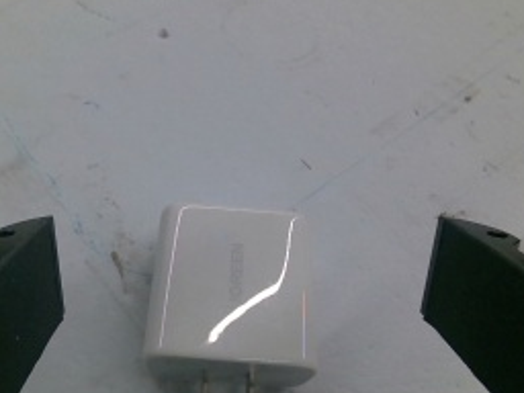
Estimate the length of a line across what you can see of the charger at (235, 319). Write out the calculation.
True size ~ 4.4 cm
Edge pixels: (149, 313), (308, 325)
Size in pixels = sqrt((308 - 149)**2 + (325 - 313)**2) = 159 px
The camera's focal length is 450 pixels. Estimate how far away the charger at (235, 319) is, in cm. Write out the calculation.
Distance from the camera = focal length * true size / size in pixels = 450 * 4.4 / 159 = 12.5 cm
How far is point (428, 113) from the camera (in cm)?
20.4
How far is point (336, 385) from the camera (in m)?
0.141
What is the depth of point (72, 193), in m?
0.172
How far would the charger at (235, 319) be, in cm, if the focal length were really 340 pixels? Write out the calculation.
Distance from the camera = focal length * true size / size in pixels = 340 * 4.4 / 159 = 9.4 cm
